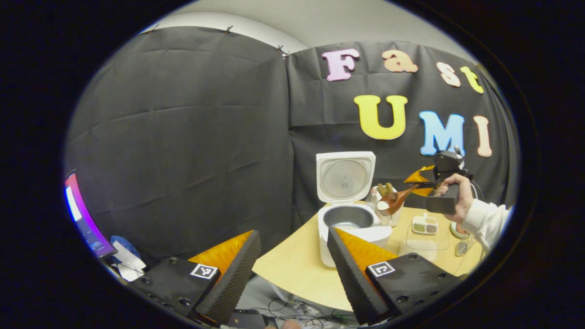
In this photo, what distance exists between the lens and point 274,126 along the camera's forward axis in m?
1.069

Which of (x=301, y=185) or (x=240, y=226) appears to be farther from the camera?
(x=301, y=185)

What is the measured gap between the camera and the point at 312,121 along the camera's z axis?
112.8 centimetres

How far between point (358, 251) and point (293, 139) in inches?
46.76

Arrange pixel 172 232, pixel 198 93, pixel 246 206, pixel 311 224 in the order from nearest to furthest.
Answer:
1. pixel 172 232
2. pixel 198 93
3. pixel 311 224
4. pixel 246 206

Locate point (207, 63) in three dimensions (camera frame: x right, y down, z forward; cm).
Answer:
(-48.9, -66.8, 58.9)

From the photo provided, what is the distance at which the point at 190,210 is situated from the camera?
59.3cm

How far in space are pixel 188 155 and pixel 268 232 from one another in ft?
2.711

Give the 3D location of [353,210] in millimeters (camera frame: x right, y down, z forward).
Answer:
(284, 241, 642)

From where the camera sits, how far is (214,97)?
681 mm

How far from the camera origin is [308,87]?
1.099m

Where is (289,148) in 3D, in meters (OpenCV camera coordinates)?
(-0.025, -0.146, 1.214)

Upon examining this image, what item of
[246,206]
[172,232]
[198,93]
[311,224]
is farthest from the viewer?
[246,206]

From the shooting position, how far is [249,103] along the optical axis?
0.879 m

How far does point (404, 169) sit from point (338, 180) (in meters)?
0.570

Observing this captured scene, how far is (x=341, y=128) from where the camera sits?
3.345ft

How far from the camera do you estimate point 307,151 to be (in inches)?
46.72

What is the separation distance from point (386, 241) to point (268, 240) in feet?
2.953

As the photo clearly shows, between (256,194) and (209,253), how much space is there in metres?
0.900

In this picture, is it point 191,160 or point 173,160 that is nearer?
point 173,160

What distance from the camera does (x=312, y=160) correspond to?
3.864ft

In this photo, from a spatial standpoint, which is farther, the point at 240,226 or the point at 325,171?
the point at 240,226

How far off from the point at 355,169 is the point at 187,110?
2.782ft
